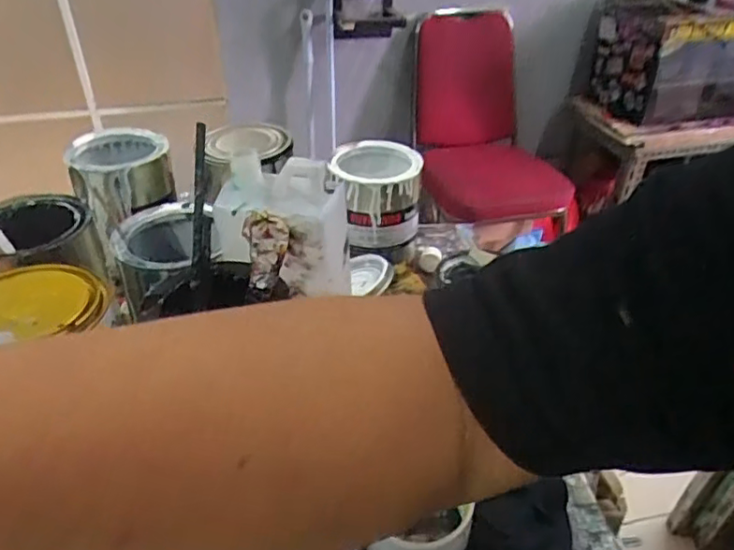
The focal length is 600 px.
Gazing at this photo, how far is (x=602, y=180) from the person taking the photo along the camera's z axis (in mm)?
1989

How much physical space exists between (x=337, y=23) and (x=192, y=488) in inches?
64.69

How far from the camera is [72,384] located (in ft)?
0.444

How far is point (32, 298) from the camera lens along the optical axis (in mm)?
437

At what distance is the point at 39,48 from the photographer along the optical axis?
1652 millimetres

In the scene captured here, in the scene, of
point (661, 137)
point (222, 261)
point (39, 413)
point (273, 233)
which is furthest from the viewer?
point (661, 137)

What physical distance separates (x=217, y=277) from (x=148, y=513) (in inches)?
13.82

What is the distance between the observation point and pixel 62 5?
5.432 feet

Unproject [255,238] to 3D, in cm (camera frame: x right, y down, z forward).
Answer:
(-8.1, -2.7, 43.7)

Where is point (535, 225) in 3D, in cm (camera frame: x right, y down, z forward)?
(54.0, -15.7, 192.1)

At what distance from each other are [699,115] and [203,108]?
1.634 m

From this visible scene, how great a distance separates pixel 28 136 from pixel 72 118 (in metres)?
0.160

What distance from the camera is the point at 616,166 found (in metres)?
1.940

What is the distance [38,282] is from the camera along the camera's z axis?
44.5 cm

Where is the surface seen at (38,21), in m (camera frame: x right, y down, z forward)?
(-0.863, -0.668, 1.580)

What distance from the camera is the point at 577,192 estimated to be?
2046mm

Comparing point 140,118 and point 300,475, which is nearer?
point 300,475

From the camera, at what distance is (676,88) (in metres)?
2.014

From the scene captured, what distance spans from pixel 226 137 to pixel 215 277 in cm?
23.9

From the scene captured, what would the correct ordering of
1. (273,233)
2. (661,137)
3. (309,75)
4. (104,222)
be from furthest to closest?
(661,137), (309,75), (104,222), (273,233)

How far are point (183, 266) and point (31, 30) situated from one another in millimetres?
1493

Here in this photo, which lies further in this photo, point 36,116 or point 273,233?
point 36,116

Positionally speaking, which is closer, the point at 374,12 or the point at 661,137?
the point at 374,12
